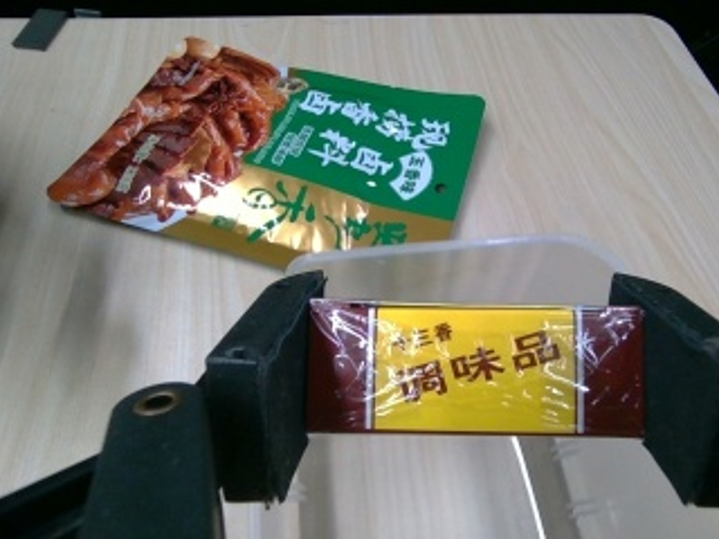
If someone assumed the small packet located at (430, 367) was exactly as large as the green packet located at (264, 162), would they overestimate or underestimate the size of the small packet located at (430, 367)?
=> overestimate
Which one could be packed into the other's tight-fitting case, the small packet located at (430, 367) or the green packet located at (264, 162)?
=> the small packet
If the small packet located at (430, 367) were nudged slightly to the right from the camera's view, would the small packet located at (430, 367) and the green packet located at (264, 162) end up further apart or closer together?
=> further apart
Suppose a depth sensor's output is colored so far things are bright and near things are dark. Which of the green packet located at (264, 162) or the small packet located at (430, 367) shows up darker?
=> the small packet
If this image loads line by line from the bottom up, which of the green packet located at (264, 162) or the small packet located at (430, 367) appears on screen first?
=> the small packet
